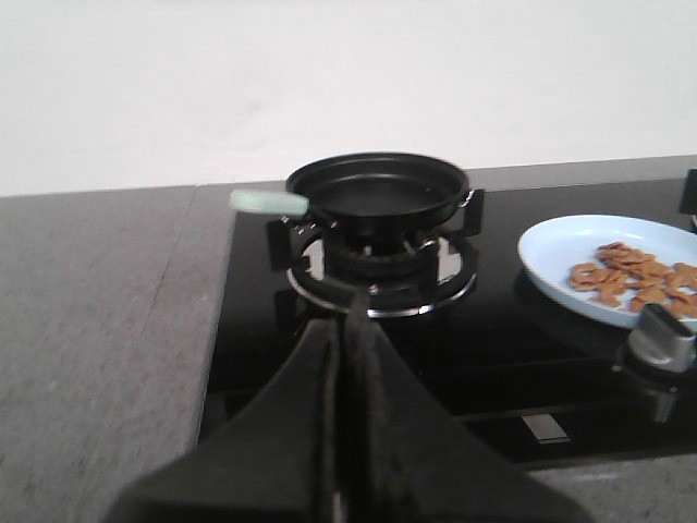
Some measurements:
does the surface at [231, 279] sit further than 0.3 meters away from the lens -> Yes
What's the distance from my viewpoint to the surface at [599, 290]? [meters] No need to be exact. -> The depth is 0.45 meters.
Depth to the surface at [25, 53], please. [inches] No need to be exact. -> Roughly 25 inches from the viewpoint.
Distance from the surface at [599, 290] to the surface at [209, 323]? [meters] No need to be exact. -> approx 0.33 meters
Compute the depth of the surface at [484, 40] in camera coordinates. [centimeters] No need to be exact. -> Roughly 69 centimeters from the viewpoint.
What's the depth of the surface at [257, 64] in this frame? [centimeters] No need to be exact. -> Approximately 67 centimeters.
